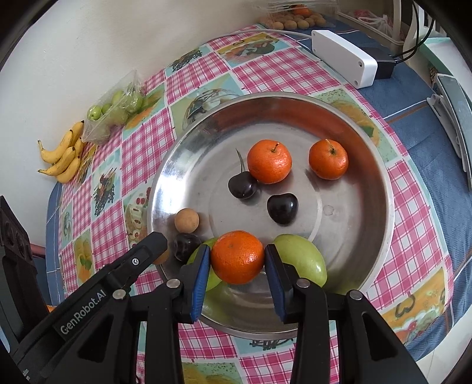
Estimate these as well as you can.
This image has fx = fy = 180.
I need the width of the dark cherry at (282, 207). That'd be about 27 millimetres.
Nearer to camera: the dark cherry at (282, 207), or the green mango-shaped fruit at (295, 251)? The green mango-shaped fruit is nearer the lens.
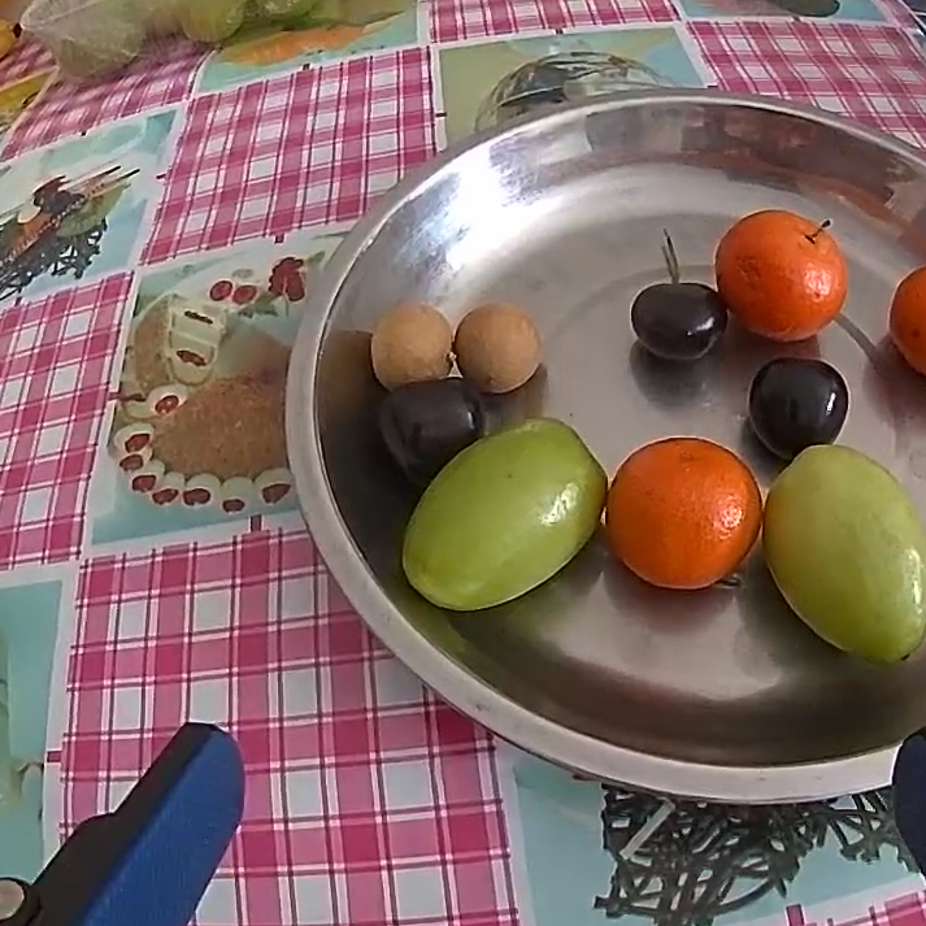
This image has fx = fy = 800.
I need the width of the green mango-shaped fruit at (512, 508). That'd be about 36 millimetres.
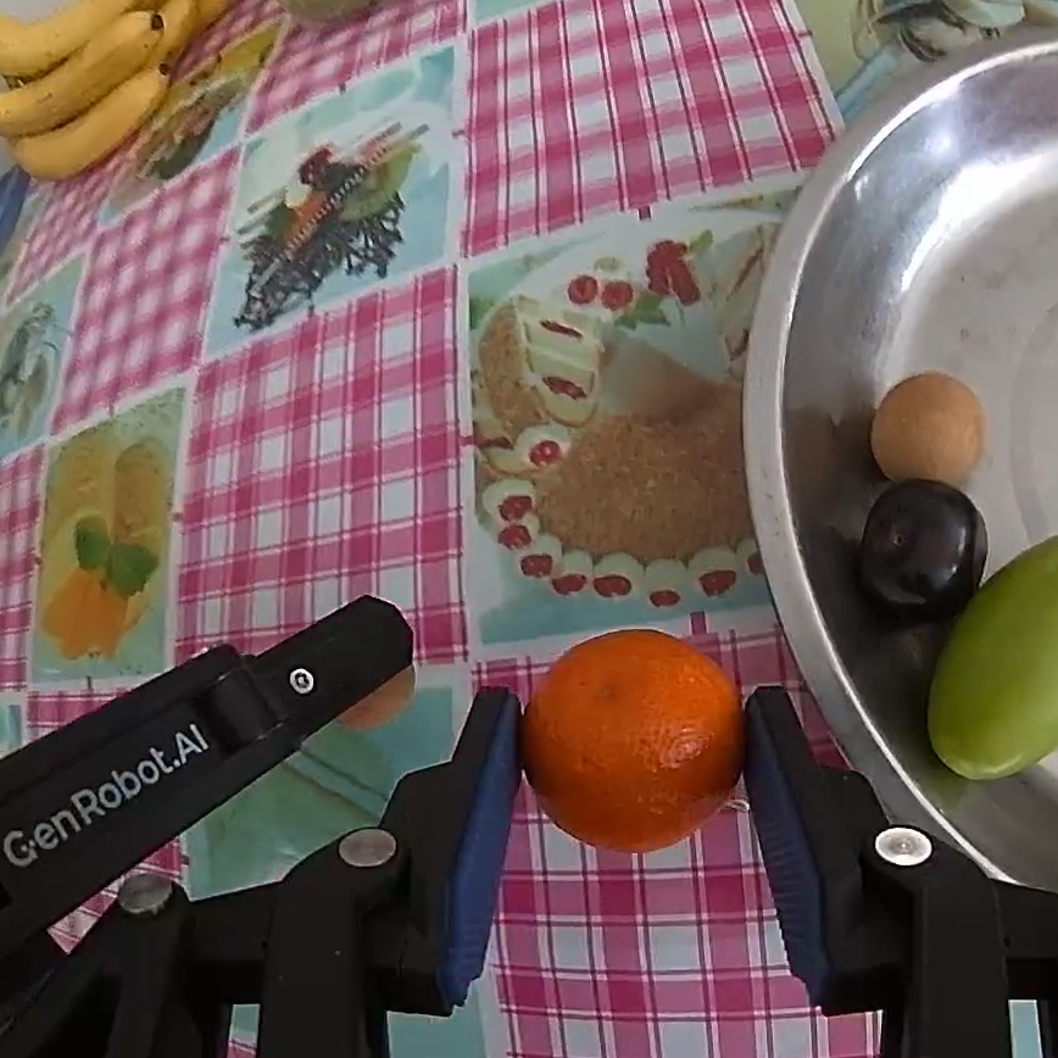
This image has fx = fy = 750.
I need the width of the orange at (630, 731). That'd be about 35 millimetres.
